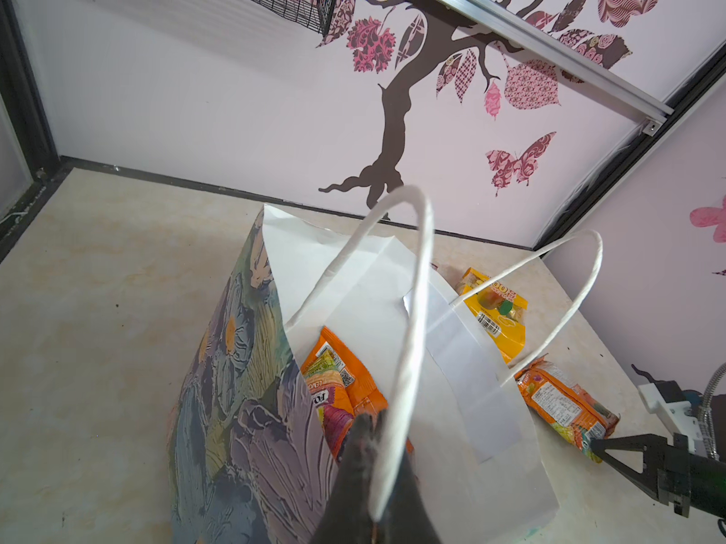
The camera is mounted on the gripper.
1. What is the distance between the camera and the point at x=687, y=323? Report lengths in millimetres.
650mm.
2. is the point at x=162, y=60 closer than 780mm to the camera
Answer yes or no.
Yes.
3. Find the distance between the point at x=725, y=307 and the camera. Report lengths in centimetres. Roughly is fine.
60cm.
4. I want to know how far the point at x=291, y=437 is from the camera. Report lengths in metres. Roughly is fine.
0.12m.
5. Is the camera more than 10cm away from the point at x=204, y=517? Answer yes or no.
Yes.
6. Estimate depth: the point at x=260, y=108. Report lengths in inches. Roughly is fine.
21in.
